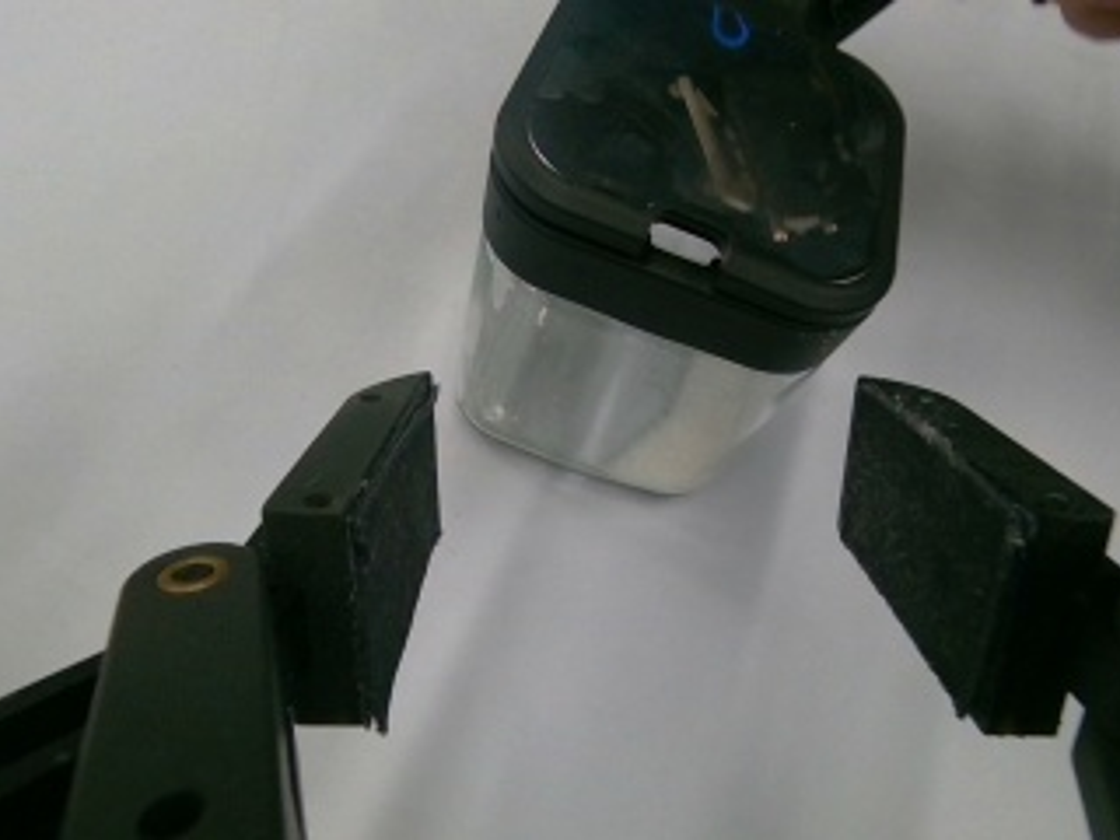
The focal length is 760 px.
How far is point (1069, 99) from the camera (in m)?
0.327
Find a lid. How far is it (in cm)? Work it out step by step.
Position in the image: (698, 134)
Edge pixels: (531, 58), (896, 209)
Size in the image = sqrt((896 - 531)^2 + (209 - 58)^2) = 395 px
Physical size ≈ 7.3 cm
Depth = focal length * physical size / size in the image = 760 * 7.3 / 395 = 14.0 cm
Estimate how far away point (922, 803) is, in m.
0.176
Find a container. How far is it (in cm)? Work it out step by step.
Position in the image: (687, 243)
Edge pixels: (483, 214), (891, 273)
Size in the image = sqrt((891 - 483)^2 + (273 - 214)^2) = 412 px
Physical size ≈ 7.2 cm
Depth = focal length * physical size / size in the image = 760 * 7.2 / 412 = 13.3 cm
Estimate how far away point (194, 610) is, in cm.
6.3
